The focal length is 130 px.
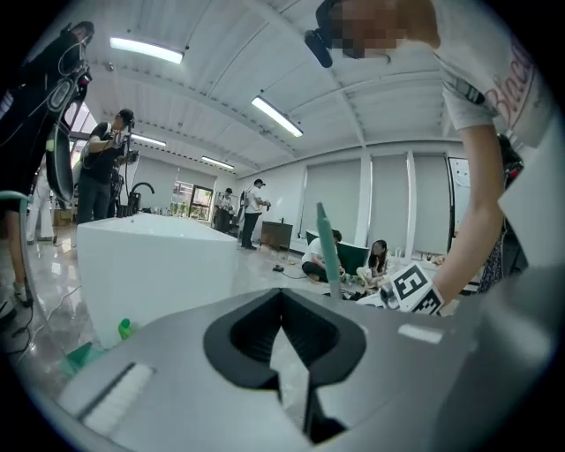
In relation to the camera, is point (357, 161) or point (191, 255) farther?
point (357, 161)

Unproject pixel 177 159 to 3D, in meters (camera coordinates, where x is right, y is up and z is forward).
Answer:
(-4.029, 2.656, 4.121)

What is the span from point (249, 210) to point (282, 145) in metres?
1.93

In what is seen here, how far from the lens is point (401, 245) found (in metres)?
2.02

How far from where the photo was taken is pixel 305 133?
268.4 centimetres

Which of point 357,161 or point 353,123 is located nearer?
point 353,123

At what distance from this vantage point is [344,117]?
1964 millimetres

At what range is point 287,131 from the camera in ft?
8.93

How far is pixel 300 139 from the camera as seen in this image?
2.92 m

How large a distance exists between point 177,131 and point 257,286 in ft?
14.75

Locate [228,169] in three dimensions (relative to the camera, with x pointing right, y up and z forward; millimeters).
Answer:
(-2205, 2424, 5084)

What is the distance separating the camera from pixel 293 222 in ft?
12.24

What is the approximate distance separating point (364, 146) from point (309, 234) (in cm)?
230.4

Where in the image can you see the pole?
(327, 251)

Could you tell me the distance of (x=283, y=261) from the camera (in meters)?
2.55

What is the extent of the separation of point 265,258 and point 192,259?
2147 mm

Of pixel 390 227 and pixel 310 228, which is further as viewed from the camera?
pixel 310 228

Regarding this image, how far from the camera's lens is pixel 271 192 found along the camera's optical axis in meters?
4.39
